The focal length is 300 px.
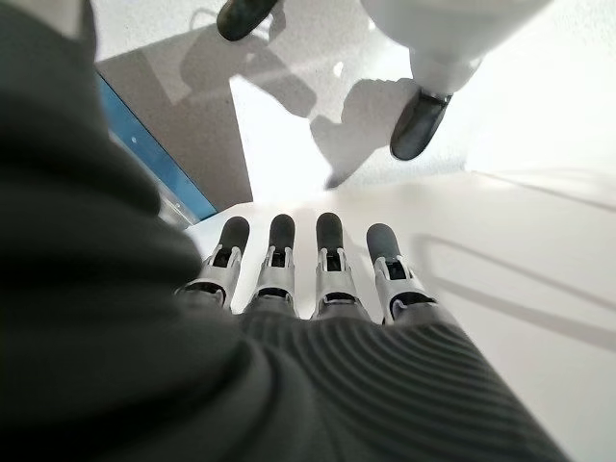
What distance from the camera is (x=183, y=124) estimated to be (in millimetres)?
609

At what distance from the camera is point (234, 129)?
23.50 inches

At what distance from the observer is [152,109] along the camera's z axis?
1.982ft

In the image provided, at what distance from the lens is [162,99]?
1.946 ft

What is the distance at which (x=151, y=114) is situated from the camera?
0.608 m
